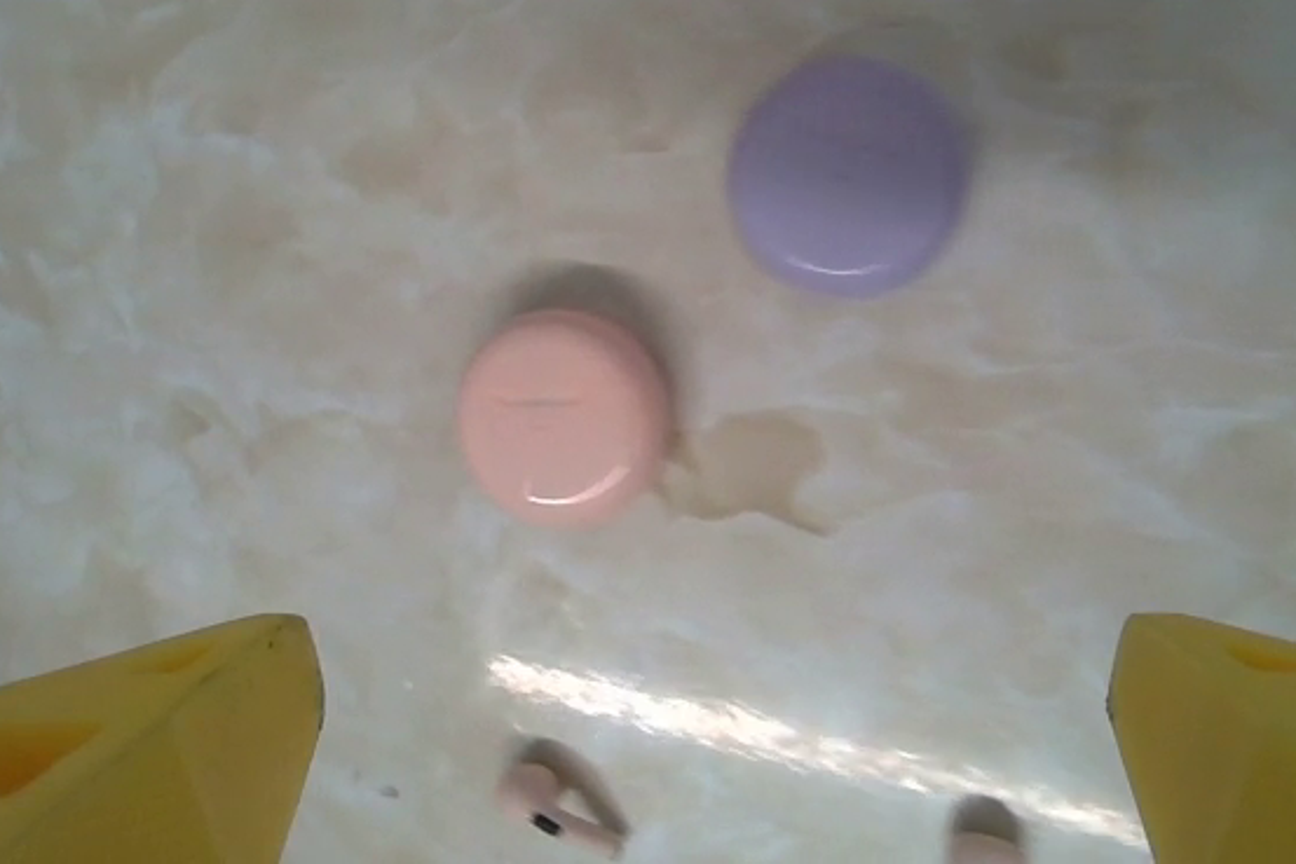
Input: is the purple case at pixel (849, 179) thinner than 70 mm across
Output: Yes
Input: Is the table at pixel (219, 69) nearer the camera than the purple case at pixel (849, 179), or is it the reverse?
Output: The purple case
Input: Tell me if the pink case at pixel (565, 415) is wider than 100 mm.
Output: No
Input: So how far away from us is the pink case at pixel (565, 415) in this picture?
Output: 198 mm
